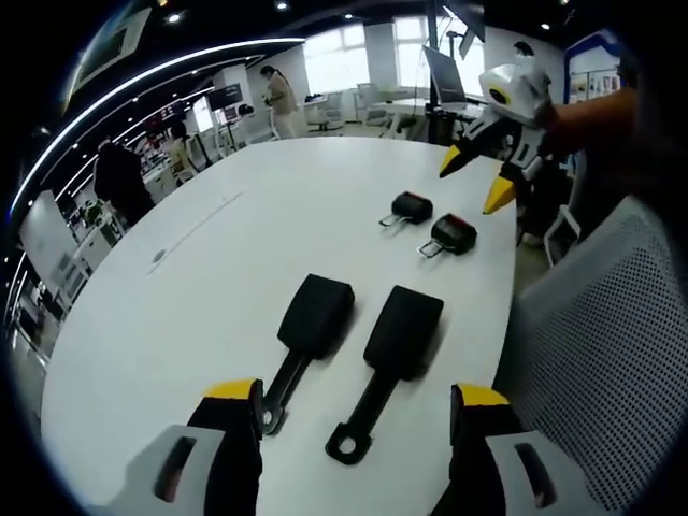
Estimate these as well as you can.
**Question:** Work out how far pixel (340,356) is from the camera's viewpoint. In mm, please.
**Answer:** 197

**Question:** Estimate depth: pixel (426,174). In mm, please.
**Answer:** 417

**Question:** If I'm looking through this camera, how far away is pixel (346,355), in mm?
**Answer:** 197

